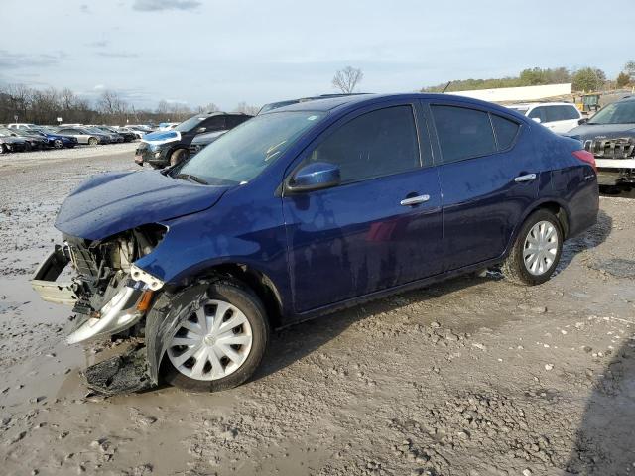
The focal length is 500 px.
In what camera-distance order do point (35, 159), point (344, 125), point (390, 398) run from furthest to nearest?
1. point (35, 159)
2. point (344, 125)
3. point (390, 398)

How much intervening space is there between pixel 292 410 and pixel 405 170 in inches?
73.7

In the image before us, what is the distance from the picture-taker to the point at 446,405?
2.91 metres

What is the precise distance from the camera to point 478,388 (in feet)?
10.0

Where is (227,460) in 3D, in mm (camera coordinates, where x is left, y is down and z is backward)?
(454, 1126, -2547)

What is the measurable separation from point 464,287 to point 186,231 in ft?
9.29

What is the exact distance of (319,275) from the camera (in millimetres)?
3359

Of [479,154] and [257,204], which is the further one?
[479,154]

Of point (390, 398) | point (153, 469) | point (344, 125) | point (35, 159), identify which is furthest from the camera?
point (35, 159)

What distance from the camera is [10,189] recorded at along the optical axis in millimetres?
12648

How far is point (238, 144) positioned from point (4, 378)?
7.68 ft

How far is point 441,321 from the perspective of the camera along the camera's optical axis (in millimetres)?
4000

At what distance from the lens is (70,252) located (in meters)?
3.53

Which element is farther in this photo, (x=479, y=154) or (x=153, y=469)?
(x=479, y=154)

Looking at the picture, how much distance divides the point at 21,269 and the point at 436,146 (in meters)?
4.77

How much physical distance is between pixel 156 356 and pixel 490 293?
301 centimetres

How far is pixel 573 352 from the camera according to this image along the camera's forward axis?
3445 mm

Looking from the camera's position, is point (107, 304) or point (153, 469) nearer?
point (153, 469)

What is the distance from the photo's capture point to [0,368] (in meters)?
3.50

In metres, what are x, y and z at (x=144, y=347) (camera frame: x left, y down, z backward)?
(1.16, 0.73, -3.37)

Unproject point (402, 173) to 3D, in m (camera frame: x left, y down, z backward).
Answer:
(-0.62, -0.48, -3.69)

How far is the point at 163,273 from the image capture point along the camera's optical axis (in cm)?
288

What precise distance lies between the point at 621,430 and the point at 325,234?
6.42 feet
